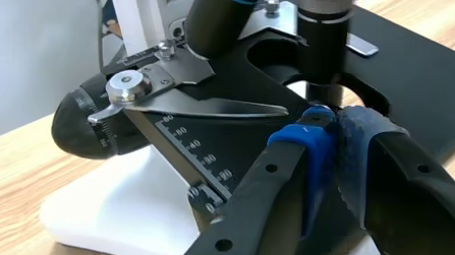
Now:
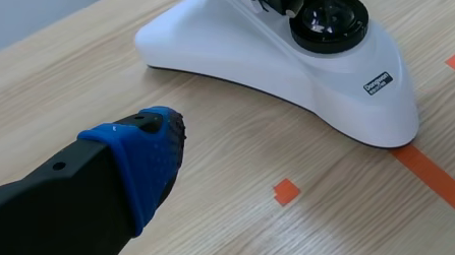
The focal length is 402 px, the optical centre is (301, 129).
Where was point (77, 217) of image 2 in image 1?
on the gripper
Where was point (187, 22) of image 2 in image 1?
[116, 197]
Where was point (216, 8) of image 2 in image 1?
[156, 180]
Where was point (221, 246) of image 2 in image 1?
out of view
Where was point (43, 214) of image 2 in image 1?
on the gripper
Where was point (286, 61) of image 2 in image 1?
out of view
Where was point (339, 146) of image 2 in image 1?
out of view
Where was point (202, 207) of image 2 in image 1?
out of view
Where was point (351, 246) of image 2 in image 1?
out of view
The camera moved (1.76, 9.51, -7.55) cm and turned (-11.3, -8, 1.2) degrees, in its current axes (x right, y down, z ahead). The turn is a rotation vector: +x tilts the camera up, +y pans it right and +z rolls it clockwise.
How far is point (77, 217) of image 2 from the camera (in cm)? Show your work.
Same point in image 1: it moves with the camera, so can't triangulate
Depth ≈ 7.8 cm
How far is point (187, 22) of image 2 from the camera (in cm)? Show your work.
Same point in image 1: (116, 197)
Lens distortion: small
Without the rotation = (116, 197) rotated by (11.3, 8, -1.2) degrees = (183, 119)
Disparity in y = 119 - 22 = 97 px
Pixels from centre = 119 - 129 = -10 px
Depth = (focal length * move down - pixels from centre * move ahead) / disparity = (402 * 9.51 - (-10) * (-7.55)) / 97 = (3823.02 - 75.5) / 97 = 3747.52 / 97 = 38.6 cm
